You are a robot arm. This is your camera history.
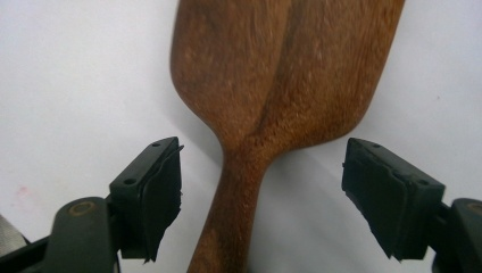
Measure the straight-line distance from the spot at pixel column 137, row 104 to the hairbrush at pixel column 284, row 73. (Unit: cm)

8.4 cm.

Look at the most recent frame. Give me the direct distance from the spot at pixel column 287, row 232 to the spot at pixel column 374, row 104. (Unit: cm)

7.7 cm.

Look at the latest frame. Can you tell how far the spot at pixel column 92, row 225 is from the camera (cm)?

5.5 cm.

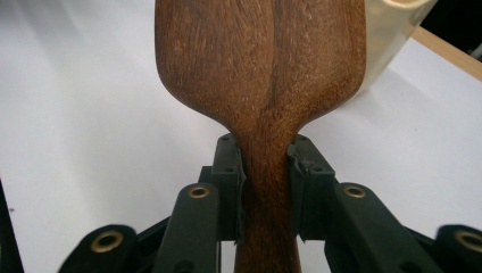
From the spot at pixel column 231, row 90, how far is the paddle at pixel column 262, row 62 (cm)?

1.4 cm.

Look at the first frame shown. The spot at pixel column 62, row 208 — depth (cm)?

6.1 cm.

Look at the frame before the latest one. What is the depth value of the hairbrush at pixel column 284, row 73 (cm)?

8.6 cm.

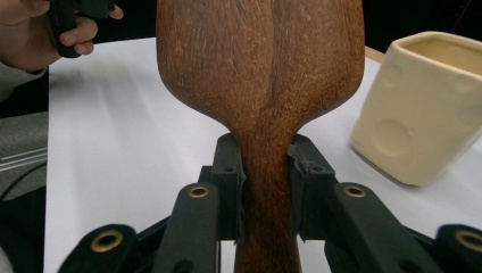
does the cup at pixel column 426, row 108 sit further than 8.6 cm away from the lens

Yes.

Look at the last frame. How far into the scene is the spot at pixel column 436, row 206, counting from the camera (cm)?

21.2 cm.

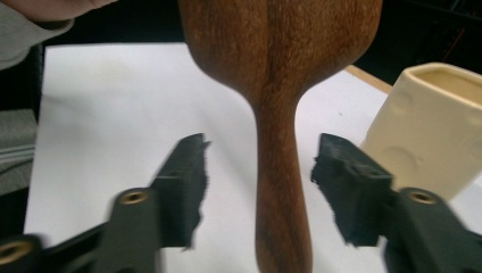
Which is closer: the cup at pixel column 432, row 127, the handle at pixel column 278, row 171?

The handle.

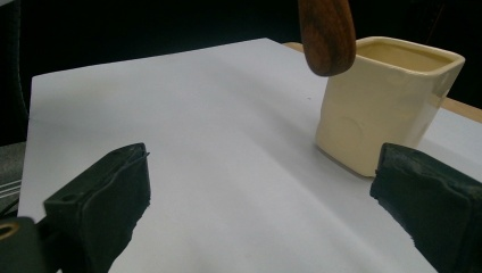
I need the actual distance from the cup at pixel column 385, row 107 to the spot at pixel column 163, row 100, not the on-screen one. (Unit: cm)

28.0 cm.

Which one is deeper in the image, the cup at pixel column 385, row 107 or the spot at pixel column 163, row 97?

The spot at pixel column 163, row 97.

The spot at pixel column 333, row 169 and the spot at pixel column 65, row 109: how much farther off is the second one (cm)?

8.1 cm.

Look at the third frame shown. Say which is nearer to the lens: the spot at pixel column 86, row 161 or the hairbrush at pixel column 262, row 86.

The hairbrush at pixel column 262, row 86.

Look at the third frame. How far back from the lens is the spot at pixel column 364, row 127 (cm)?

23.3 cm.

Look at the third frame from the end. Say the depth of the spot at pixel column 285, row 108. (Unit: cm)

8.8 cm.

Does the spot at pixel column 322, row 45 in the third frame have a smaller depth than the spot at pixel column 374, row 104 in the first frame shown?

Yes.

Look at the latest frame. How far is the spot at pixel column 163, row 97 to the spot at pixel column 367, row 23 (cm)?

147.2 cm.

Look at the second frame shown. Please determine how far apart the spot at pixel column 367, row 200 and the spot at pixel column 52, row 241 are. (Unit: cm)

18.9 cm.

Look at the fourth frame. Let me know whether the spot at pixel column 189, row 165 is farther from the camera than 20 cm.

No.

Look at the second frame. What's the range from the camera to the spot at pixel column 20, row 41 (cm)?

25.9 cm.

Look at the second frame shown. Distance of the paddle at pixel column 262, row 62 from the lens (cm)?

8.6 cm.

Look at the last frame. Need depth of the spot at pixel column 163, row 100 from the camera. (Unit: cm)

35.7 cm.

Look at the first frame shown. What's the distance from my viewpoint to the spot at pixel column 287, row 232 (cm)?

12.4 cm.

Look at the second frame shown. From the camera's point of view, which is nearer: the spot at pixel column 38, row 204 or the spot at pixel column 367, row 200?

The spot at pixel column 367, row 200.

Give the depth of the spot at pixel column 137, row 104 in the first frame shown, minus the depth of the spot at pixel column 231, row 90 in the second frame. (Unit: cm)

4.4 cm.

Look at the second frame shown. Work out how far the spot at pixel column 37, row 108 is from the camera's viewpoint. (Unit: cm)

21.5 cm.

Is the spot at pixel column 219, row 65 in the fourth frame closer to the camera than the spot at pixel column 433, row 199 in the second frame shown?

Yes.

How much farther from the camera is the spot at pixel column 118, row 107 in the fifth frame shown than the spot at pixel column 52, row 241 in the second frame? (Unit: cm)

18.0 cm.

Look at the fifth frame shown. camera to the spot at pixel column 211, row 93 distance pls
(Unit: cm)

37.6 cm.

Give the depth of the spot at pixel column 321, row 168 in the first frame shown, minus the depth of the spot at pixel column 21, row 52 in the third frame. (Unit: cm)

-13.9 cm.

